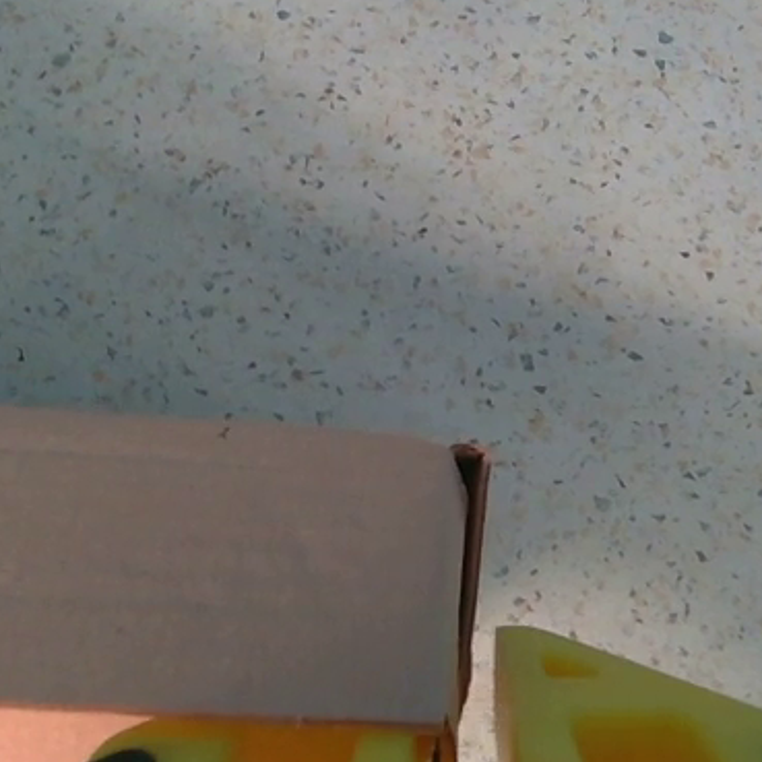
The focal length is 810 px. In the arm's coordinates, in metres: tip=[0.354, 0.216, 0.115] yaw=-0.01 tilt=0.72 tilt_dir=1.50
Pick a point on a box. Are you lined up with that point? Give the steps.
Box: pixel (21, 583)
Spot straight below the gripper: (434, 623)
Gap right in the picture ≈ -0.042 m
Gap up in the picture ≈ 0.010 m
Picture right, in the arm's axes = (cos(yaw), sin(yaw)) = (cos(-0.01), sin(-0.01)) = (1.000, -0.010)
Picture up, in the arm's axes = (-sin(yaw), cos(yaw)) = (0.010, 1.000)
Move = gap right × picture right + gap up × picture up = -0.042 × (1.000, -0.010) + 0.010 × (0.010, 1.000) = (-0.042, 0.010) m
Goal = tip + move = (0.354, 0.216) + (-0.042, 0.010) = (0.312, 0.226) m
Length of the move = √((-0.042)² + 0.010²) = 0.043 m
Lined up (within 0.02 m)? 0.043 ≥ 0.02, so no
